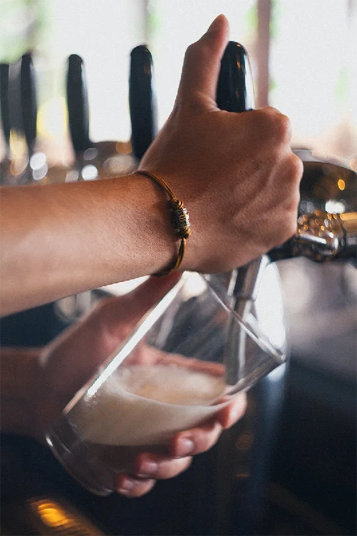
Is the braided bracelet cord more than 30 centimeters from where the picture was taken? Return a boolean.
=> True
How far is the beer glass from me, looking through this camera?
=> 56.6 centimeters.
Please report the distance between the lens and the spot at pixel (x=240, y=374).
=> 56.5 centimeters.
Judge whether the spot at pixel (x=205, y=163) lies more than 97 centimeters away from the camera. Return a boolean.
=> False
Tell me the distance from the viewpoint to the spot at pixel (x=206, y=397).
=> 55.9 centimeters.
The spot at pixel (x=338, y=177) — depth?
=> 59.6 centimeters.
